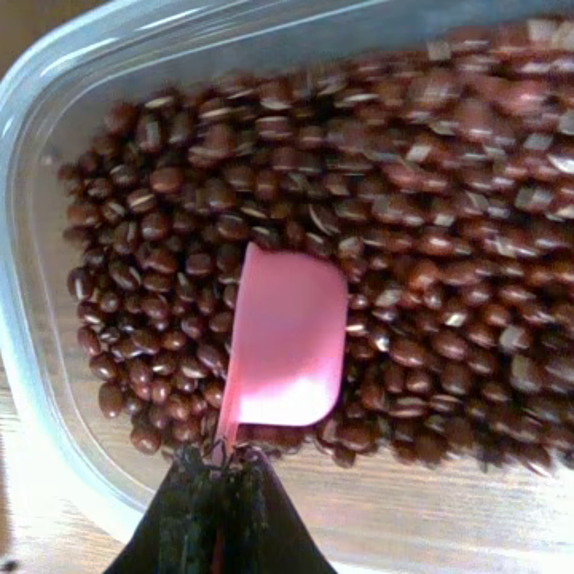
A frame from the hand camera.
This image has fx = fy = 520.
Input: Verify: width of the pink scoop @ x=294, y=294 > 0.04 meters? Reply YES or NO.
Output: NO
